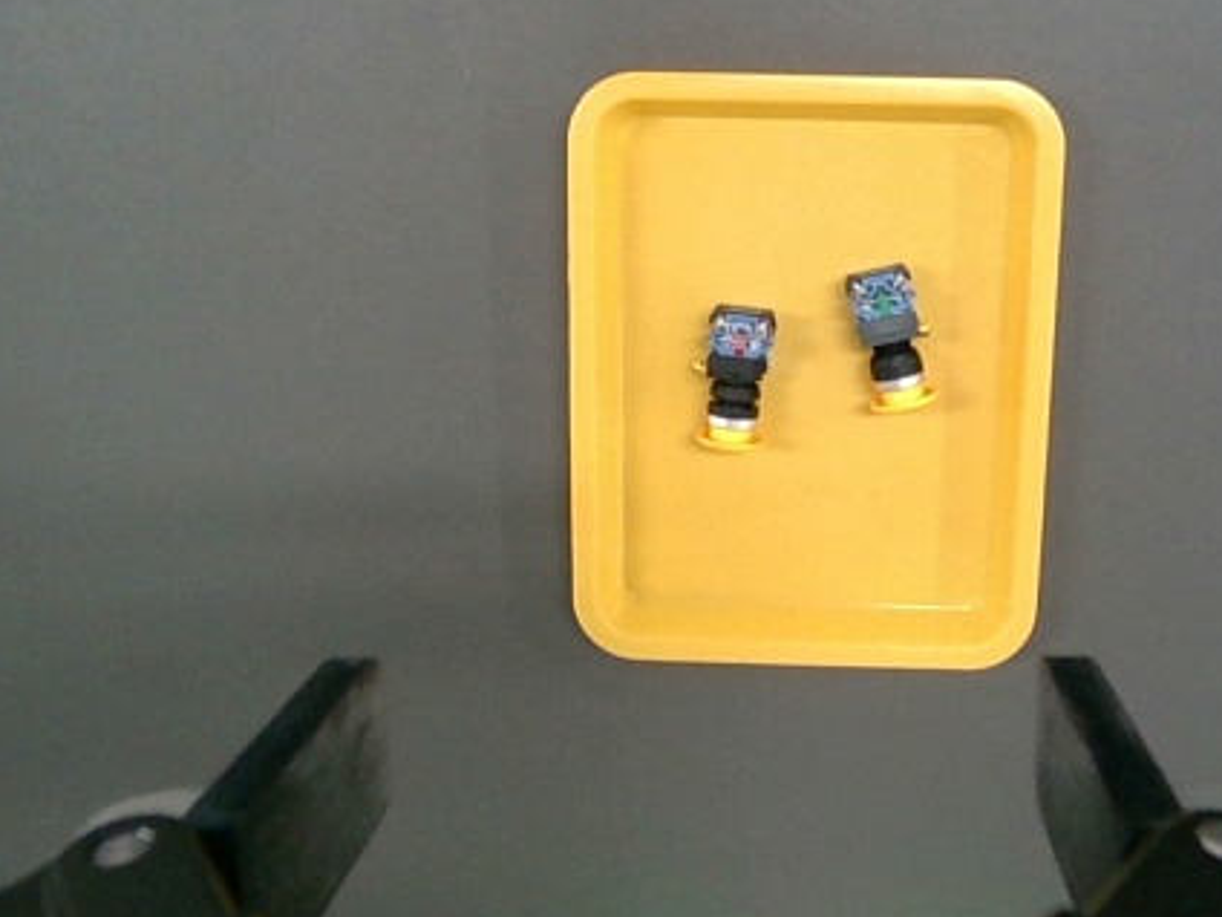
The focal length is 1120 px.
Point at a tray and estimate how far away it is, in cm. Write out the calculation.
Location: (874, 537)
Edge pixels: (803, 664), (818, 79)
Size in pixels = √((818 − 803)² + (664 − 79)²) = 585 px
True size ≈ 33.3 cm
Depth = focal length × true size ÷ size in pixels = 1120 × 33.3 ÷ 585 = 63.8 cm
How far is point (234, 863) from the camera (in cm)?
11.2
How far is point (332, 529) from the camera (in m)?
0.674
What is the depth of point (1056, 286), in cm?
60.7
